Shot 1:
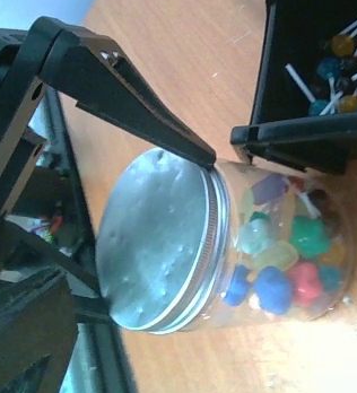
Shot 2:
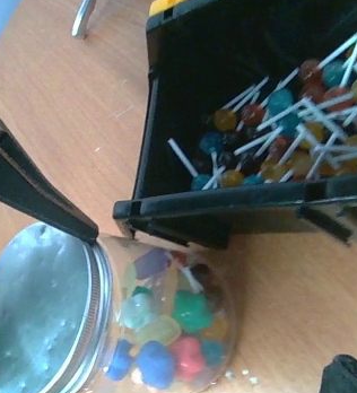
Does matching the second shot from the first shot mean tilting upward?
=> yes
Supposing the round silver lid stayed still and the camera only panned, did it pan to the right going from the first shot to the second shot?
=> yes
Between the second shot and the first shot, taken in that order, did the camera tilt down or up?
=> down
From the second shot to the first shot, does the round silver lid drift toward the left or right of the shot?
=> right
